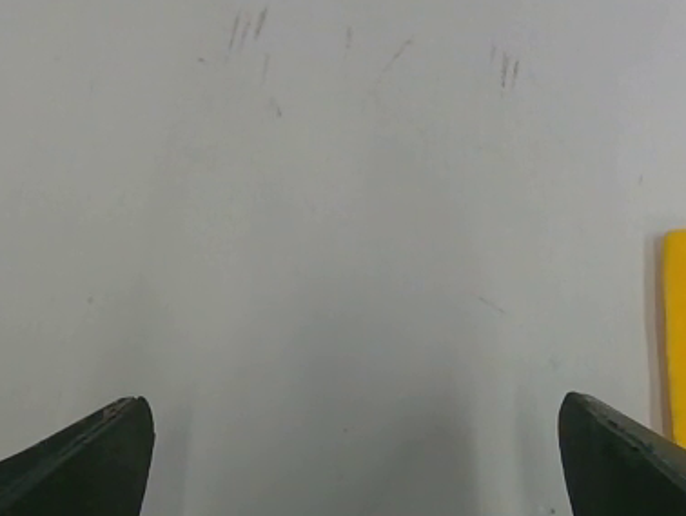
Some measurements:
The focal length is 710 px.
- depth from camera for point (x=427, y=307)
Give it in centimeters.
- around 20.4 cm
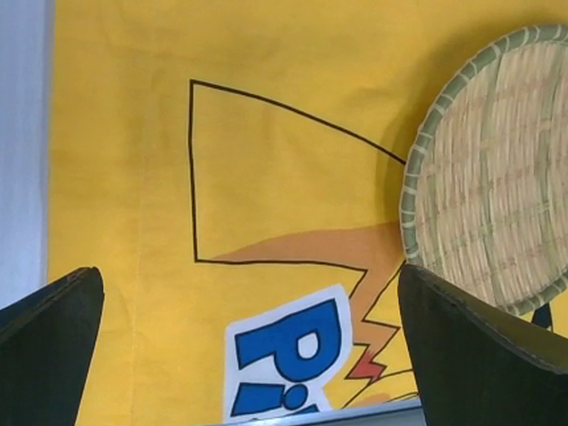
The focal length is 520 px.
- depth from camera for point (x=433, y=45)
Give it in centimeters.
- around 28.2 cm
